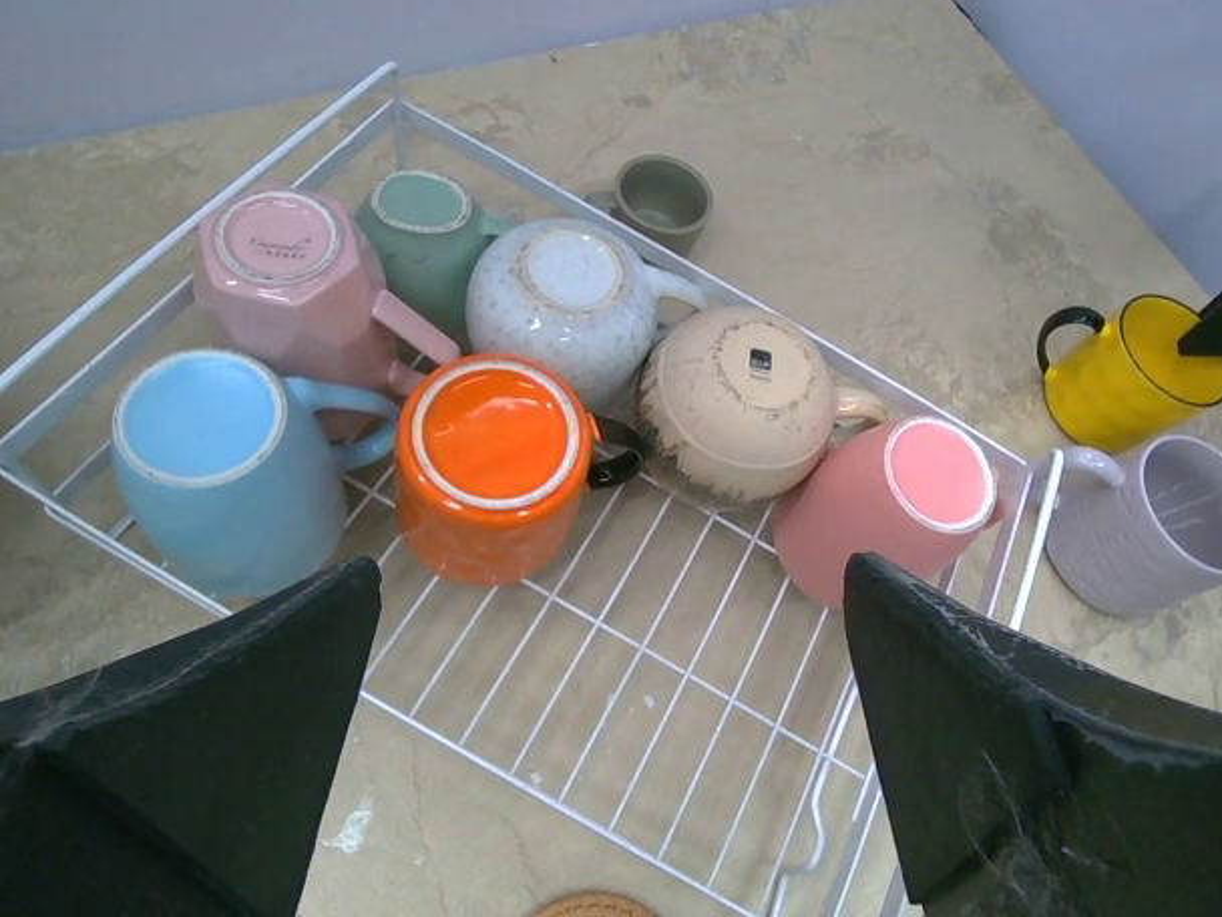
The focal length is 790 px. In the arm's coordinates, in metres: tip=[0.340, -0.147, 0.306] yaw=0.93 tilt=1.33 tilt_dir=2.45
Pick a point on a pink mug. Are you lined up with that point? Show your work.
Pink mug: pixel (905, 493)
Going straight down, the gripper lands at: (506, 751)
Offset right in the picture ~ 0.155 m
Offset up in the picture ~ 0.093 m
Picture right, in the arm's axes = (cos(yaw), sin(yaw)) = (cos(0.93), sin(0.93)) = (0.598, 0.802)
Picture up, in the arm's axes = (-sin(yaw), cos(yaw)) = (-0.802, 0.598)
Move = offset right * picture right + offset up * picture up = 0.155 * (0.598, 0.802) + 0.093 * (-0.802, 0.598) = (0.018, 0.180) m
Goal = tip + move = (0.340, -0.147) + (0.018, 0.180) = (0.358, 0.033) m
Length of the move = sqrt(0.018**2 + 0.180**2) = 0.181 m
Lined up (within 0.02 m)? 0.181 >= 0.02, so no
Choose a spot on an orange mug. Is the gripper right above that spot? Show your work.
Orange mug: pixel (497, 439)
Going straight down, the gripper lands at: (506, 751)
Offset right in the picture ~ -0.022 m
Offset up in the picture ~ 0.107 m
Picture right, in the arm's axes = (cos(yaw), sin(yaw)) = (cos(0.93), sin(0.93)) = (0.598, 0.802)
Picture up, in the arm's axes = (-sin(yaw), cos(yaw)) = (-0.802, 0.598)
Move = offset right * picture right + offset up * picture up = -0.022 * (0.598, 0.802) + 0.107 * (-0.802, 0.598) = (-0.099, 0.046) m
Goal = tip + move = (0.340, -0.147) + (-0.099, 0.046) = (0.241, -0.101) m
Length of the move = sqrt((-0.099)**2 + 0.046**2) = 0.109 m
Lined up (within 0.02 m)? 0.109 >= 0.02, so no
